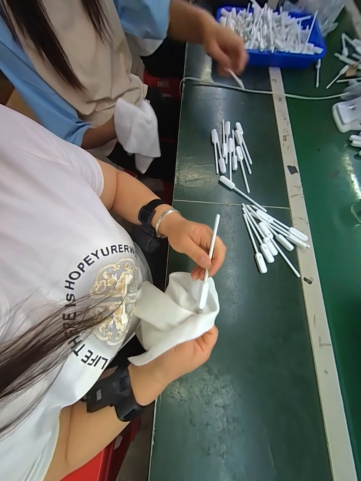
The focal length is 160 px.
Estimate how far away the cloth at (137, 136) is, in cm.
51.9
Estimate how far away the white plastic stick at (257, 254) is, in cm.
36.8
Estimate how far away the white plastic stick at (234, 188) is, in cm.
40.0
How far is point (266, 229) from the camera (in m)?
0.357
